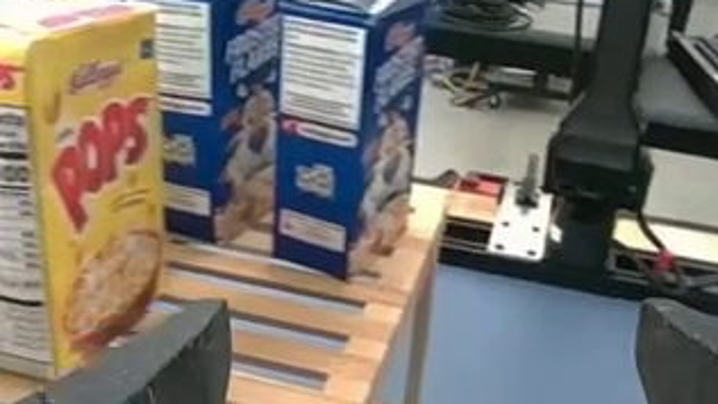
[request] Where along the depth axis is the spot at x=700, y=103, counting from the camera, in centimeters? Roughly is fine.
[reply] 105cm
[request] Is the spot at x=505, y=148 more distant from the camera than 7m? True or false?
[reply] False
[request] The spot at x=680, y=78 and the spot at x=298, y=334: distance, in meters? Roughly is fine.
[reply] 1.04m
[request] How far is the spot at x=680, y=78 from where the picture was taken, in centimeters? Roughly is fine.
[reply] 117cm
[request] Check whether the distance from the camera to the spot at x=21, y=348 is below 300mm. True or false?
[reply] True
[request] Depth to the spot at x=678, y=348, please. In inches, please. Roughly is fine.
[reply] 4in
